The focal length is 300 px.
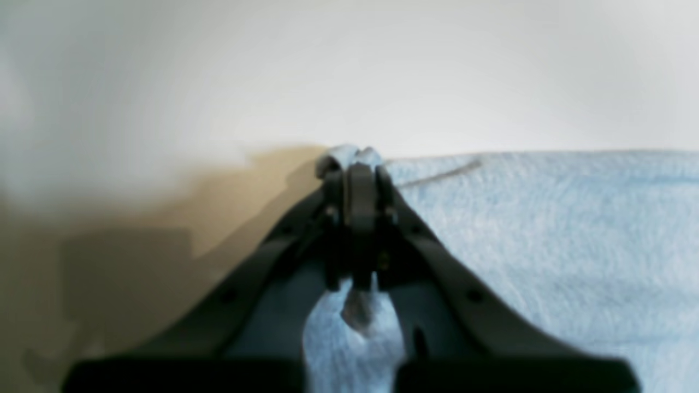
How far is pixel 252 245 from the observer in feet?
0.471

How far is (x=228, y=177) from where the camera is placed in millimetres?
142

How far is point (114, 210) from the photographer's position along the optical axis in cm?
14.0

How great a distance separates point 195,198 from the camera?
0.142 meters

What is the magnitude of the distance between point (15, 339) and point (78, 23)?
15.3 cm

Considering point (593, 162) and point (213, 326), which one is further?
point (593, 162)

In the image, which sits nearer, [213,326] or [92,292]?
[213,326]

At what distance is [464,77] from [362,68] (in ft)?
0.165

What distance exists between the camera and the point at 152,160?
0.458ft

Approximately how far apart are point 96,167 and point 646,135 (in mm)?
274

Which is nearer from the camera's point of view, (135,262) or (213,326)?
(213,326)

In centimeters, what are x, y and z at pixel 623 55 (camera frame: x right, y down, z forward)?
(13.7, -7.3, 14.9)

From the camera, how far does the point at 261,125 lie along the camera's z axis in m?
0.142

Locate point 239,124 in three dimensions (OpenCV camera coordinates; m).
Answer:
(-0.055, -0.036, 0.141)

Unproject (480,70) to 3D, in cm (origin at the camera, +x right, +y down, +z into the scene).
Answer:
(6.2, -6.4, 14.6)

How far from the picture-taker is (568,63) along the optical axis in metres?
0.147

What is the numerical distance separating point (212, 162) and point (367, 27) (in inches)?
3.88

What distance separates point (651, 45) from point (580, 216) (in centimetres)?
9.7

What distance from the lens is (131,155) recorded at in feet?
0.456

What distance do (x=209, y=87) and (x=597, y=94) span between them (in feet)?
0.630

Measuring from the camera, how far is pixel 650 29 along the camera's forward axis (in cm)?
14.9
